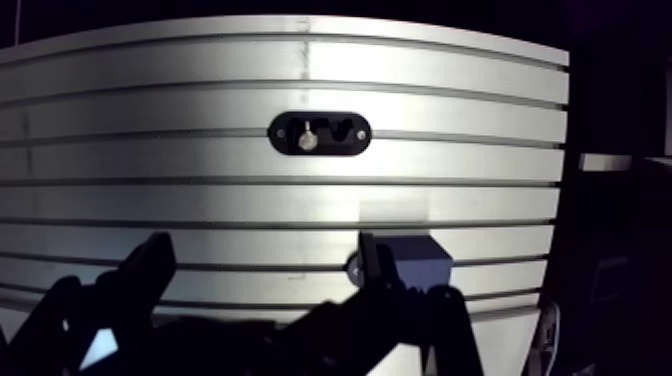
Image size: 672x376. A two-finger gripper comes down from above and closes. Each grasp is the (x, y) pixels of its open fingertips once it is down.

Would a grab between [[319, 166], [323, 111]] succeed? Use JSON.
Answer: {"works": true}

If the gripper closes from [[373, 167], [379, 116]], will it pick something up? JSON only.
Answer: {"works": false, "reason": "slips"}

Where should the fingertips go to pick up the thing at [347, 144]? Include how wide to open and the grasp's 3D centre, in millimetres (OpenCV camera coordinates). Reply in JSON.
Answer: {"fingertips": [[310, 171], [331, 105]], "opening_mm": 67, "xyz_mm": [-11, -58, 371]}

